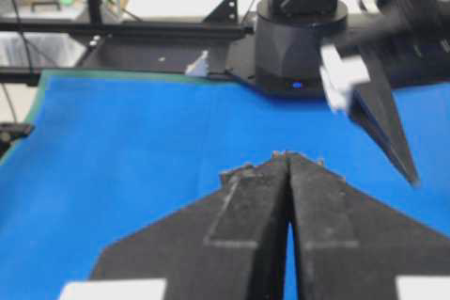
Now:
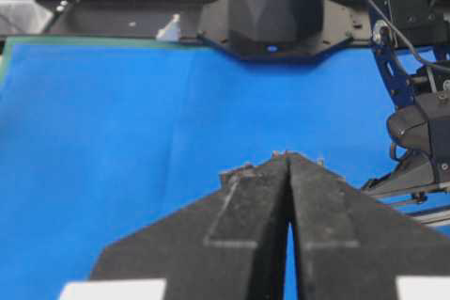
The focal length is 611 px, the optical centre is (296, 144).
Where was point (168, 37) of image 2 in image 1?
[197, 72]
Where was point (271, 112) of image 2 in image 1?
[295, 146]
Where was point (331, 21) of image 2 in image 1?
hidden
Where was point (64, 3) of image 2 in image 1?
[97, 38]
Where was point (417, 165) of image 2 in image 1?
moved
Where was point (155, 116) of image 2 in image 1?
[183, 148]
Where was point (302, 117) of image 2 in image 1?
[326, 152]
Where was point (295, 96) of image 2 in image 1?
[318, 131]
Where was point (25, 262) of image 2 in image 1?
[56, 287]
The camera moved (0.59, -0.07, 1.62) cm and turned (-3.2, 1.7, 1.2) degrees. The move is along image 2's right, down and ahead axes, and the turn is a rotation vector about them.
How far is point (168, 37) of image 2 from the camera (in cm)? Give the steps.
Match in image 1: (197, 72)
Lens distortion: small
Without the rotation = (197, 72) rotated by (3.2, -1.7, -1.2) degrees = (176, 39)
Parallax in x = 176 - 168 = 8 px, too small to triangulate
Estimated depth ≈ 77.5 cm
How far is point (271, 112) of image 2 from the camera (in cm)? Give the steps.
Match in image 1: (295, 146)
Lens distortion: small
Without the rotation = (295, 146) rotated by (3.2, -1.7, -1.2) degrees = (277, 112)
Parallax in x = 277 - 271 = 6 px, too small to triangulate
Estimated depth ≈ 66.7 cm
